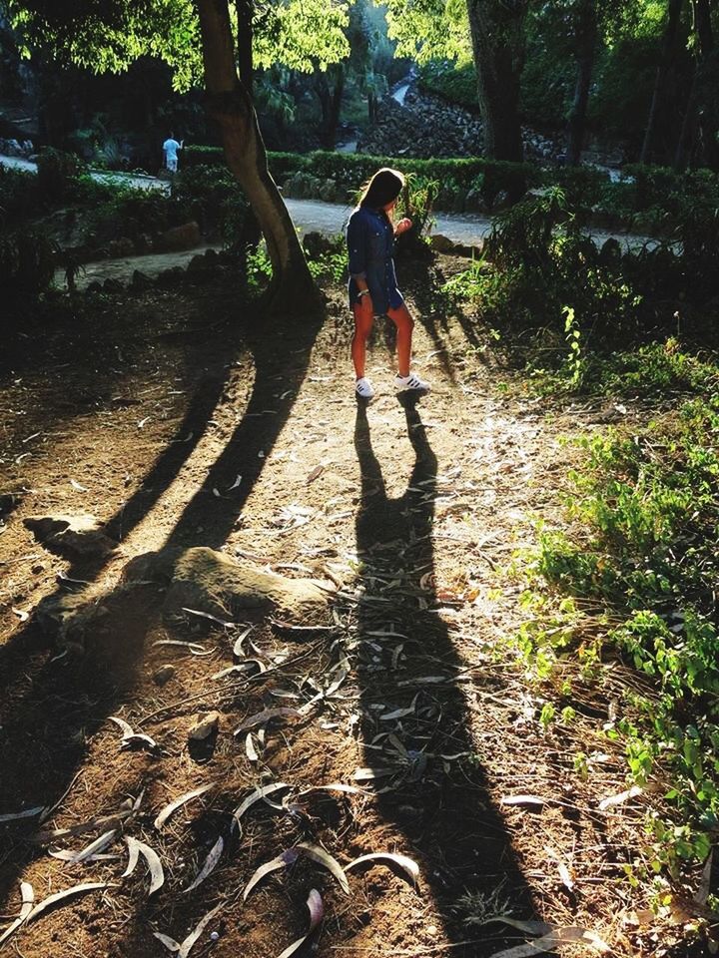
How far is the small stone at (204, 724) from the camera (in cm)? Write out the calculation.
Endpoints: (189, 740), (219, 714)
Physical size: about 13.6 cm
Size in the image = sqrt((219 - 189)^2 + (740 - 714)^2) = 40 px
Focal length: about 700 px
Distance from the camera = focal length * physical size / size in the image = 700 * 13.6 / 40 = 238.0 cm
